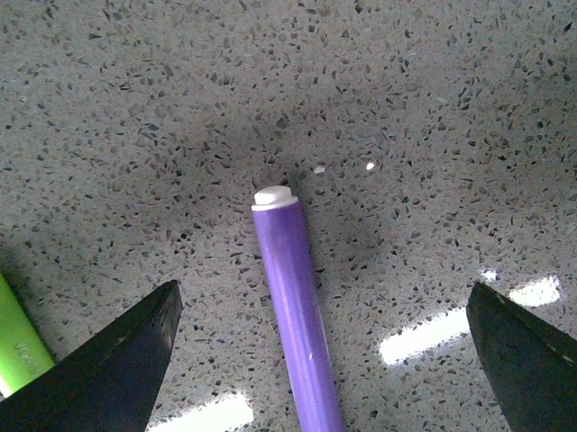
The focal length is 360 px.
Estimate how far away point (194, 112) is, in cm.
11.9
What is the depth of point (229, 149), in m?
0.122
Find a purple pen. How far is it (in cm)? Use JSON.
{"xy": [296, 306], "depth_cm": 11.9}
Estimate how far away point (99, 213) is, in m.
0.123
